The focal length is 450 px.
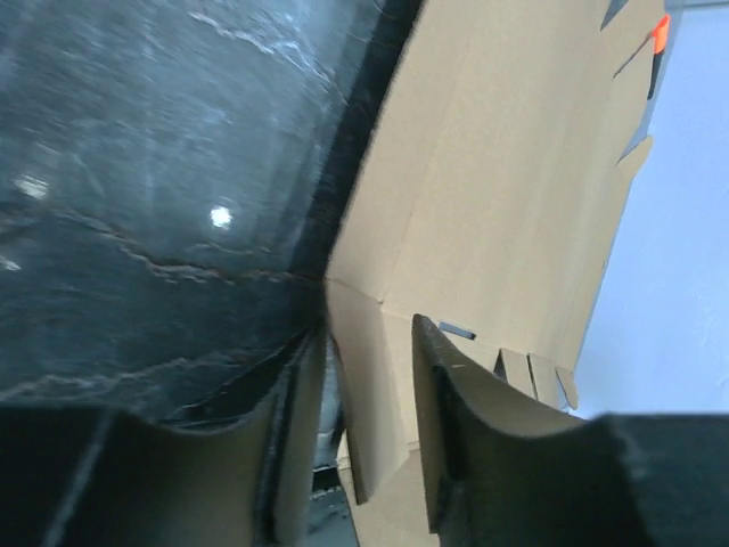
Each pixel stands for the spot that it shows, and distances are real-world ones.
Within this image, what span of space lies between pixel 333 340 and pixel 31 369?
0.231ft

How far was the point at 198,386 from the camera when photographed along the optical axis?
0.384 ft

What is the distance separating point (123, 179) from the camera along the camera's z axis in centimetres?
8.9

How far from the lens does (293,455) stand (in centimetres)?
8.4

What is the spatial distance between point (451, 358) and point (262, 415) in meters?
0.050

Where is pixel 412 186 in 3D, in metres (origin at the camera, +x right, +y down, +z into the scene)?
(0.016, -0.034, 0.171)

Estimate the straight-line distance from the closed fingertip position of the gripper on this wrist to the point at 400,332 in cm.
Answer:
4.4

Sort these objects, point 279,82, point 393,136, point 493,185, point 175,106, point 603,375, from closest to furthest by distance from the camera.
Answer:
point 175,106, point 279,82, point 393,136, point 493,185, point 603,375

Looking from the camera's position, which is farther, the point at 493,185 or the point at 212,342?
the point at 493,185

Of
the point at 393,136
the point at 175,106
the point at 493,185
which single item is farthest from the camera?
the point at 493,185

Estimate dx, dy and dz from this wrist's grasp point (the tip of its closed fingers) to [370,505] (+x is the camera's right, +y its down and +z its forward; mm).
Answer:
(2, 73, 27)

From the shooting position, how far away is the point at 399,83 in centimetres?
14.2

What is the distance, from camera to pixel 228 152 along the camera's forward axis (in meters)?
0.108

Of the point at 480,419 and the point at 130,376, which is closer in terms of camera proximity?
the point at 480,419

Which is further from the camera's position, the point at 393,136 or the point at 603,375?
the point at 603,375

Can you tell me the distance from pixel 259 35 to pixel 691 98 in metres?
0.864

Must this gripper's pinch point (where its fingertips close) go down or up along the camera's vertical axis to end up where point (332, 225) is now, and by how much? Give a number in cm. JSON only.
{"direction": "up", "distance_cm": 3.5}

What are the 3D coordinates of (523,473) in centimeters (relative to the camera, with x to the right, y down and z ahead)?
(1.6, 2.1, 4.6)

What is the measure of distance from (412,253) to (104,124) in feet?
0.407

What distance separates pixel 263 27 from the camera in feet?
0.352

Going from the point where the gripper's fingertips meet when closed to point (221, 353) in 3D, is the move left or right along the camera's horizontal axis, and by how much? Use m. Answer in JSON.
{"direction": "left", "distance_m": 0.039}

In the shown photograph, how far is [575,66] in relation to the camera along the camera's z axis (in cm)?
31.6

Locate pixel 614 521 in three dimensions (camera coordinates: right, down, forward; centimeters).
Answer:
(1.7, 1.7, 3.1)

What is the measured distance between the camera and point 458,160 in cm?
20.1

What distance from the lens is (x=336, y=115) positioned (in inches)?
5.31

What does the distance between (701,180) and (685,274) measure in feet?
0.500
